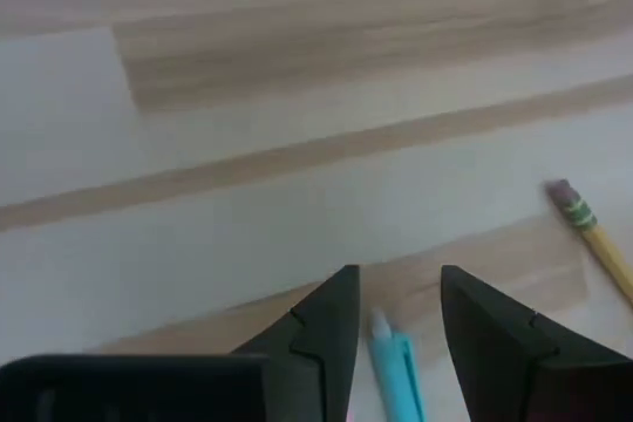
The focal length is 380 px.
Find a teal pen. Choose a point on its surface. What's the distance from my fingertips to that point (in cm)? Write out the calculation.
Where the fingertips would meet: pixel (402, 279), depth ≈ 10.9 cm
Teal pen: pixel (392, 363), depth ≈ 12.2 cm
Ahead = object depth − fingertip depth = 12.2 − 10.9 = 1.3 cm
Right of the fingertips ≈ -0.2 cm
Down from the fingertips ≈ 2.9 cm
Distance = √(ahead² + right² + down²) = √(1.3² + (-0.2)² + 2.9²) = 3.2 cm
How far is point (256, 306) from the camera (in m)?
0.117
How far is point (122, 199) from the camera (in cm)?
10.7
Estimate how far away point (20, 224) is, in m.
0.101
